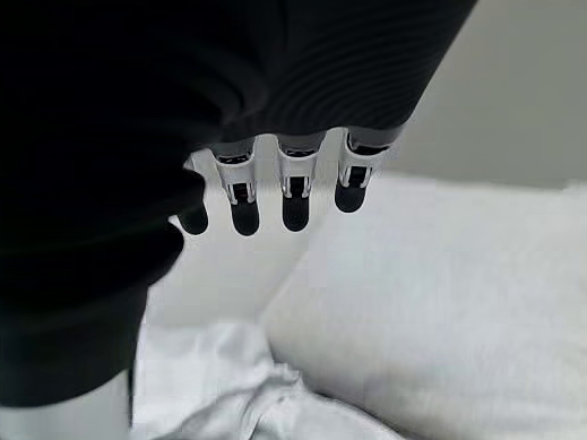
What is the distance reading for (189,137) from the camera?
62 millimetres

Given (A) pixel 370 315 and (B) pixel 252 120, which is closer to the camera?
(B) pixel 252 120

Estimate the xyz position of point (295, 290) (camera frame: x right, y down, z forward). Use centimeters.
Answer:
(0.3, 10.5, 52.6)

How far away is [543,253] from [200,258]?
1.492 ft

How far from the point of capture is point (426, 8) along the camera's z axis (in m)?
0.07

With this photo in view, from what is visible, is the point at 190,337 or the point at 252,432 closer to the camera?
the point at 252,432

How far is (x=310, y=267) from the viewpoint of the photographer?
53.5 cm

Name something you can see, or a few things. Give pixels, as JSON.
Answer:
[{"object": "cushion", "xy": [460, 324]}]

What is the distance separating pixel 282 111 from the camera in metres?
0.09

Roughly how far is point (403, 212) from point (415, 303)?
150mm

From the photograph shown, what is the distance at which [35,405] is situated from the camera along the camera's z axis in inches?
2.03

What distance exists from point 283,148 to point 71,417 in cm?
10.4

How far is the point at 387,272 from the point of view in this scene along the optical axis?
464mm

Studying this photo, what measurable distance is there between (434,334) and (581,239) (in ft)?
0.73

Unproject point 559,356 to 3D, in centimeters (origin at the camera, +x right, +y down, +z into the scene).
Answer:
(26.8, 13.9, 36.5)

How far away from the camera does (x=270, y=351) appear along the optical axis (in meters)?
0.41

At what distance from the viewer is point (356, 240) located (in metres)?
0.52

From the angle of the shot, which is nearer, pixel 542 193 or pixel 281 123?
pixel 281 123
